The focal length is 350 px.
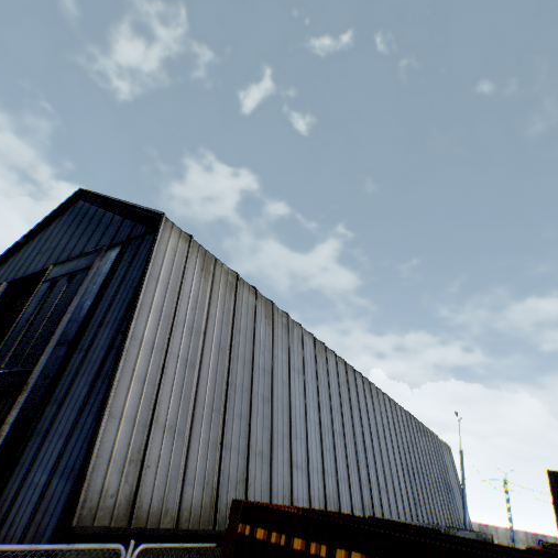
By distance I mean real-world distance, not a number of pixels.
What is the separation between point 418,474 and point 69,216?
32.6 meters

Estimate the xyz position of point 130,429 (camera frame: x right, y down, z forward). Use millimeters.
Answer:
(-3882, 3976, 9595)

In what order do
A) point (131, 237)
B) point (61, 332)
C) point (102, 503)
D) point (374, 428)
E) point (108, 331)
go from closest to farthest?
point (102, 503) < point (108, 331) < point (61, 332) < point (131, 237) < point (374, 428)

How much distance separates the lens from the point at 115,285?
13.6 meters

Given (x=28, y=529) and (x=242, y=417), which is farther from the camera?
(x=242, y=417)

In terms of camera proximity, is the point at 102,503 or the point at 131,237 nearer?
the point at 102,503

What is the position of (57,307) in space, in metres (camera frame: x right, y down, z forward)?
(-9.28, 1.22, 15.58)

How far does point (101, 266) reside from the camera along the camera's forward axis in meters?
15.2

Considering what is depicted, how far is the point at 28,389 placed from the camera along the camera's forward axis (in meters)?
12.8

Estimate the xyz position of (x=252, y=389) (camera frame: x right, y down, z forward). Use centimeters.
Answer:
(-103, 444, 1432)

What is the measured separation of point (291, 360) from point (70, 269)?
1112 cm

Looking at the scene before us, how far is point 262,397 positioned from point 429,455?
28.1 metres

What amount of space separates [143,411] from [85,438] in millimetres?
1494

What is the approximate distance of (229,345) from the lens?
561 inches

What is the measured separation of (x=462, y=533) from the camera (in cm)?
1389

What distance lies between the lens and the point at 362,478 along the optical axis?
65.9 feet

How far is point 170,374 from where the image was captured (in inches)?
445

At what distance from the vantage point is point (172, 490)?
9.97 m

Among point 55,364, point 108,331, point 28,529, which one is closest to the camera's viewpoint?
point 28,529

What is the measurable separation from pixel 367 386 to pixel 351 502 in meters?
9.28

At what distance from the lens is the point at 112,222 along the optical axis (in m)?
17.4

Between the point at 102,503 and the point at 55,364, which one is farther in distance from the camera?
the point at 55,364

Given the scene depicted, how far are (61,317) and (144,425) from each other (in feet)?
23.0
